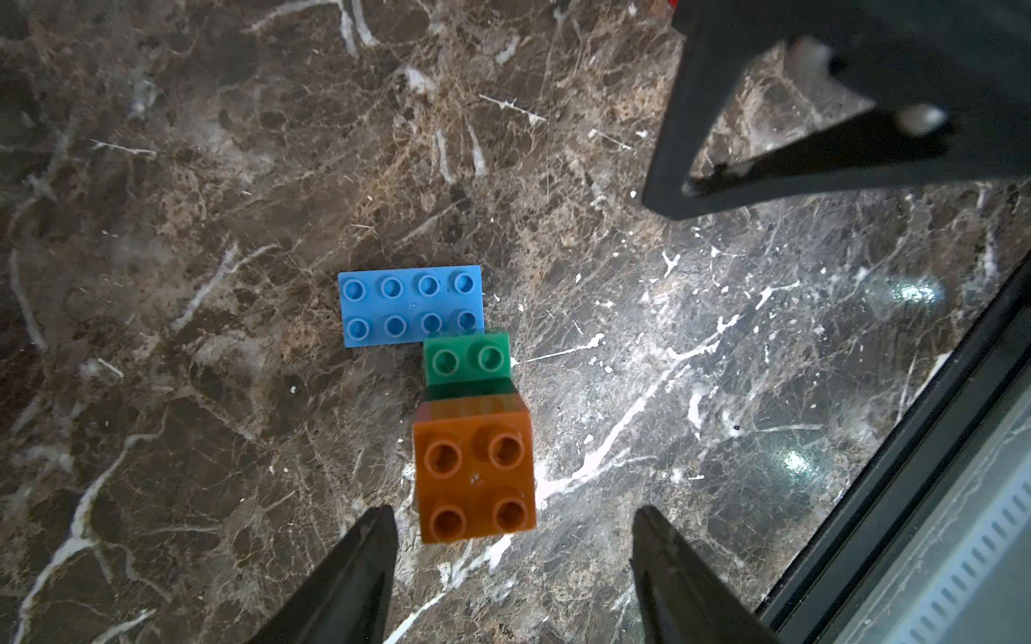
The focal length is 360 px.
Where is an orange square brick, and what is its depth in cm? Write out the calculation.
Pixel: (474, 434)
Edge pixels: (415, 473), (532, 462)
Size in the image = sqrt((532 - 415)^2 + (473 - 462)^2) = 118 px
True size ≈ 3.0 cm
Depth = focal length * true size / size in the image = 360 * 3.0 / 118 = 9.2 cm
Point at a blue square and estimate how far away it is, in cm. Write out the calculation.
Pixel: (406, 305)
Edge pixels: (341, 310), (482, 300)
Size in the image = sqrt((482 - 341)^2 + (310 - 300)^2) = 141 px
True size ≈ 6.3 cm
Depth = focal length * true size / size in the image = 360 * 6.3 / 141 = 16.1 cm
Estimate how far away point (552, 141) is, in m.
0.187
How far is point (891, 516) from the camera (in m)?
0.239
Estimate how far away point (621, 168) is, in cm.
19.3
